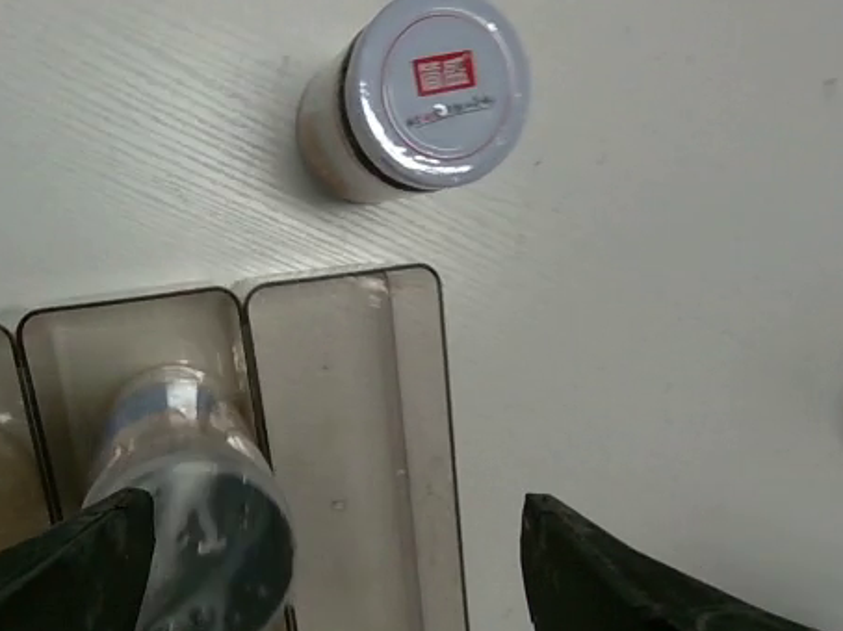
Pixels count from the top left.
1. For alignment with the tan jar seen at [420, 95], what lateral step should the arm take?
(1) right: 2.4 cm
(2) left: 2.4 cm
(1) right: 2.4 cm
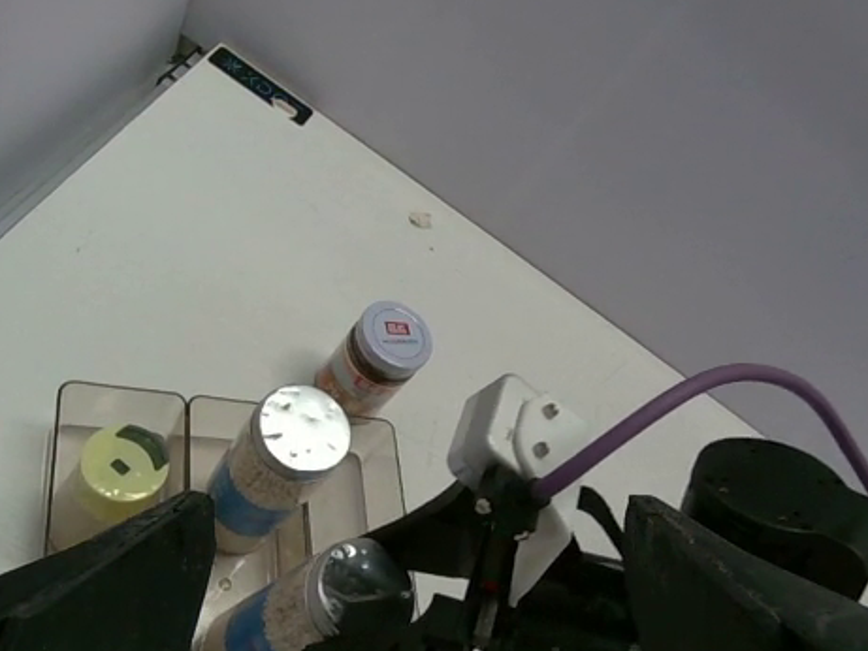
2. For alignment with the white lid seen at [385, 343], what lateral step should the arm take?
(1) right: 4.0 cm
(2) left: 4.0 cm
(2) left: 4.0 cm
